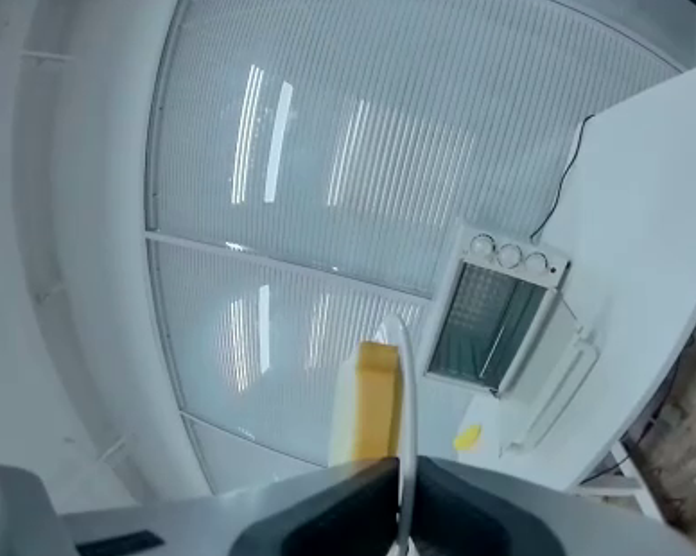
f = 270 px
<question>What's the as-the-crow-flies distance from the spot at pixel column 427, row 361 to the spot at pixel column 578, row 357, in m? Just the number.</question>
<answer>0.363</answer>
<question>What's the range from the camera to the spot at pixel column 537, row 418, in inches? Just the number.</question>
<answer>14.0</answer>
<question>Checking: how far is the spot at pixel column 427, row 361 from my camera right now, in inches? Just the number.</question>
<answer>24.5</answer>
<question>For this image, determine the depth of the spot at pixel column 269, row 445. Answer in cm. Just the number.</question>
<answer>120.5</answer>
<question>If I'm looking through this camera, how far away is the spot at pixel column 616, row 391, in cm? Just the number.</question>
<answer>22.0</answer>
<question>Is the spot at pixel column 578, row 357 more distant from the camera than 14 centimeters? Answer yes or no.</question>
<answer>yes</answer>
